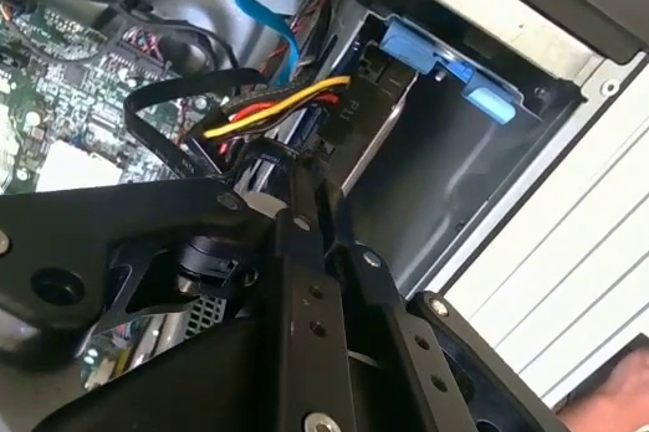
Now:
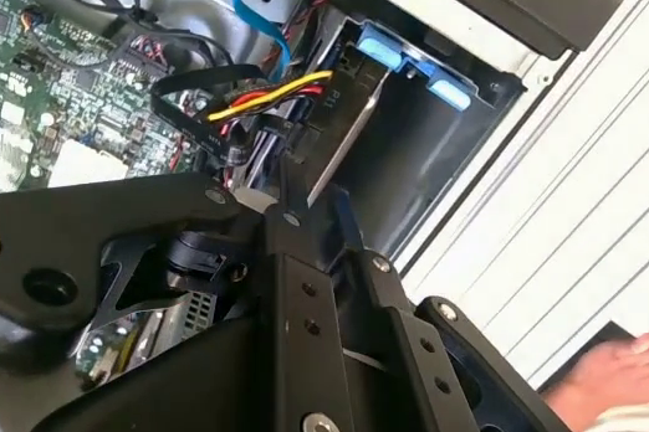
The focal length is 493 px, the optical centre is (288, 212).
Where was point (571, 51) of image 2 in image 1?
[644, 54]
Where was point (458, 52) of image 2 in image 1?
[502, 54]
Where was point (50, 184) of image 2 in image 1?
[39, 187]
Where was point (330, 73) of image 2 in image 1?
[347, 79]
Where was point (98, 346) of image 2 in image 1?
[94, 357]
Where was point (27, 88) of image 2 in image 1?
[11, 85]
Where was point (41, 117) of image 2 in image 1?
[27, 116]
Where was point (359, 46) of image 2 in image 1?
[384, 46]
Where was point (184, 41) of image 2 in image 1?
[181, 34]
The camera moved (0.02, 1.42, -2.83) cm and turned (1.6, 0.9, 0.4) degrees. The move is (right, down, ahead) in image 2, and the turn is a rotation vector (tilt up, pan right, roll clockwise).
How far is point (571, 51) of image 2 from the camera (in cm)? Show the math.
Match in image 1: (644, 54)
Lens distortion: small
With the camera's turn undone = (644, 54) rotated by (-1.6, -0.9, -0.4) degrees = (628, 68)
Parallax in x = 628 − 571 = 57 px
Pixels from centre = 628 − 288 = 340 px
Depth = (focal length × move right − pixels from centre × move ahead) ÷ parallax = (493 × 0.02 − 340 × (-2.83)) ÷ 57 = (9.86 − (-962.2)) ÷ 57 = 972.06 ÷ 57 = 17.1 cm
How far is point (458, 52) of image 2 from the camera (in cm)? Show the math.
Match in image 1: (502, 54)
Lens distortion: small
With the camera's turn undone = (502, 54) rotated by (-1.6, -0.9, -0.4) degrees = (490, 69)
Parallax in x = 490 − 458 = 32 px
Pixels from centre = 490 − 288 = 202 px
Depth = (focal length × move right − pixels from centre × move ahead) ÷ parallax = (493 × 0.02 − 202 × (-2.83)) ÷ 32 = (9.86 − (-571.66)) ÷ 32 = 581.52 ÷ 32 = 18.2 cm
